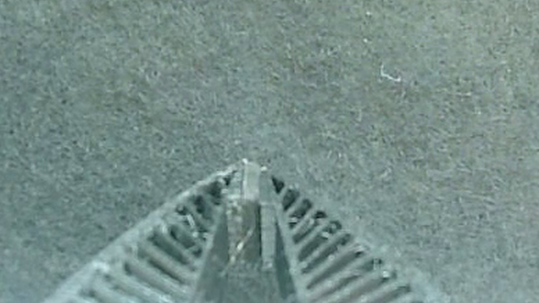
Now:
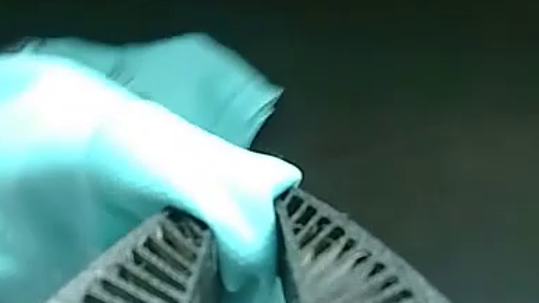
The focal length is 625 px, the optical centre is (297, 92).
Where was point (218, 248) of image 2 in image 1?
moved
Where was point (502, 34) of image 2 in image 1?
out of view
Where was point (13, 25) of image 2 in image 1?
out of view
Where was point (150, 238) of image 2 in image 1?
on the gripper
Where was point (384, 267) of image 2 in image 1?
on the gripper
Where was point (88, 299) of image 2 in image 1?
on the gripper
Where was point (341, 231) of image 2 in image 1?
on the gripper
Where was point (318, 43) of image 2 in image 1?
out of view
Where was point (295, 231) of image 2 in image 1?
on the gripper
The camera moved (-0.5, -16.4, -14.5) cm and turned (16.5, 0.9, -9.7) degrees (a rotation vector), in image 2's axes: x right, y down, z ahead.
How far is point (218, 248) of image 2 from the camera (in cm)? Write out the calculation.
Same point in image 1: it moved, so can't triangulate
Estimated depth ≈ 11.7 cm
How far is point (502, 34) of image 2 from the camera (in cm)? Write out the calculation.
Same point in image 1: out of view, so can't triangulate
Estimated depth ≈ 38.9 cm
